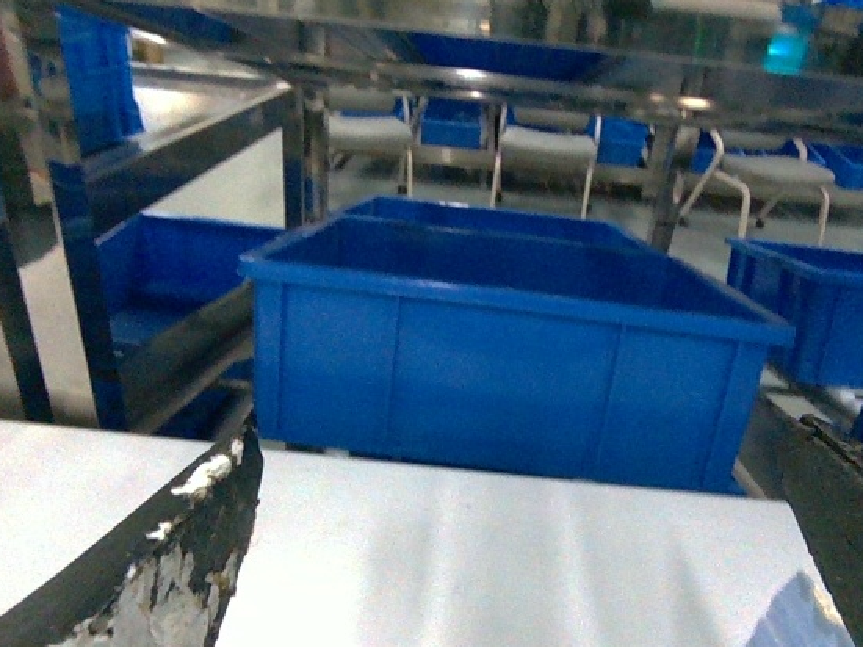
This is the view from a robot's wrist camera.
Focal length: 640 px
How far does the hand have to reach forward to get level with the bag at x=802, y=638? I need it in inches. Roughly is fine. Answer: Around 2 in
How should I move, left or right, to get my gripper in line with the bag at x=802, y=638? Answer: Right
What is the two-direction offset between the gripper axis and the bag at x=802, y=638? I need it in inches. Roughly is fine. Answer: Right by 4 in, then down by 6 in
